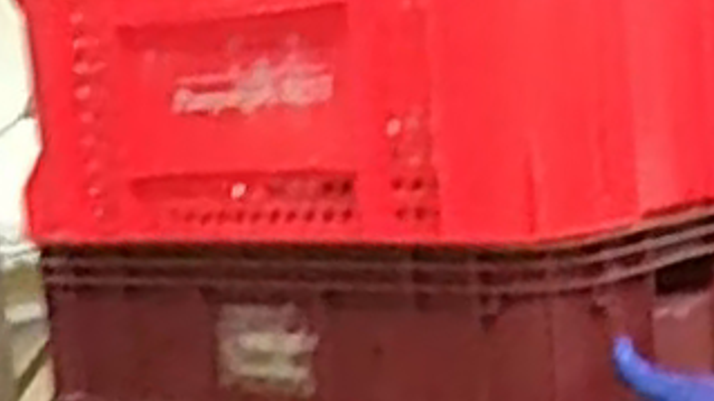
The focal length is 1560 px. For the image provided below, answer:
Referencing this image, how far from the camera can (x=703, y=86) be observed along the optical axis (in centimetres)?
112.3

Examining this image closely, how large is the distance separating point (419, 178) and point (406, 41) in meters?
0.09

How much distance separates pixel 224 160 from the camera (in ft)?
3.79

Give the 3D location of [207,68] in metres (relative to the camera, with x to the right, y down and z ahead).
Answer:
(-0.110, -0.097, 1.162)

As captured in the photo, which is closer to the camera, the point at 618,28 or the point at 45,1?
the point at 618,28

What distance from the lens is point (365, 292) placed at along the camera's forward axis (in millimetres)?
1068

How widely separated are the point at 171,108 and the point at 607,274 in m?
0.39

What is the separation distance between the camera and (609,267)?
101.0cm

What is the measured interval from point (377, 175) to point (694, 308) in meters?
0.27

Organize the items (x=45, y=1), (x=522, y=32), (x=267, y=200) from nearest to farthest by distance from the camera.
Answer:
(x=522, y=32) < (x=267, y=200) < (x=45, y=1)

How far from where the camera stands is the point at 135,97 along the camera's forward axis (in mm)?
1224

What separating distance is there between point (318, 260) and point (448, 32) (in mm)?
200

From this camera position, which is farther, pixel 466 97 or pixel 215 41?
pixel 215 41

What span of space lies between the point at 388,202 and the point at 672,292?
22.4 cm

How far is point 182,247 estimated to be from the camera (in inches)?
45.50

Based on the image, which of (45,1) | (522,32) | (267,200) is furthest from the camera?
(45,1)

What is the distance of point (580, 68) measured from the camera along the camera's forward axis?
1.00m

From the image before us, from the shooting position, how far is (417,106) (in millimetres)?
1013

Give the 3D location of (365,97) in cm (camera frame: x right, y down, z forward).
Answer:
(0.6, -6.8, 104.2)

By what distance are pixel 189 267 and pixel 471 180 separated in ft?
0.85

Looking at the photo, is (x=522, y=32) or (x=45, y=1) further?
(x=45, y=1)

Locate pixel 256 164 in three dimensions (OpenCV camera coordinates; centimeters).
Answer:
(-7.3, -2.6, 113.9)

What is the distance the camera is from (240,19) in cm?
113.9
